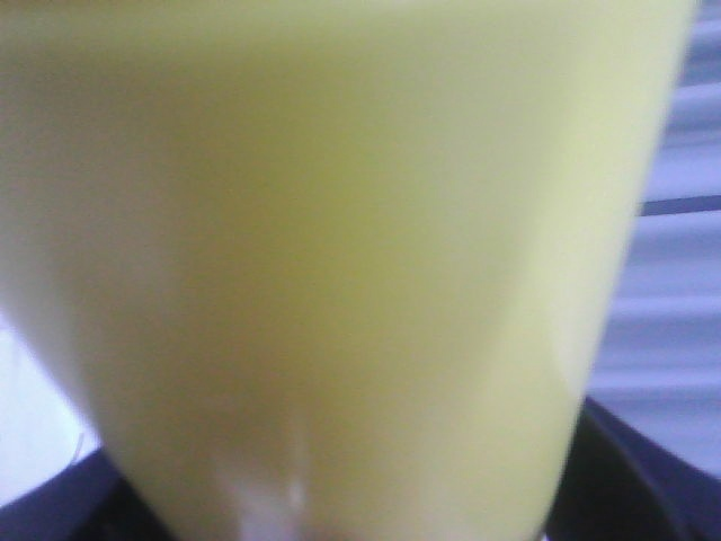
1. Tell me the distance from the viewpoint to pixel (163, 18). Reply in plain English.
Depth: 4.9 cm.
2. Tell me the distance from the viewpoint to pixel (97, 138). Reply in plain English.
Depth: 4.7 cm.
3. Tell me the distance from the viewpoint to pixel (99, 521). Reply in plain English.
Depth: 6.0 cm.
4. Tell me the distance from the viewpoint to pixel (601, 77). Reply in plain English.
Depth: 7.8 cm.
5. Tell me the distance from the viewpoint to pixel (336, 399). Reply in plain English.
Depth: 6.1 cm.
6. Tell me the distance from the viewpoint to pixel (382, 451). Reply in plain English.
Depth: 6.5 cm.
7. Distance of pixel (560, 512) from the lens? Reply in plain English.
Close to 7.2 cm.
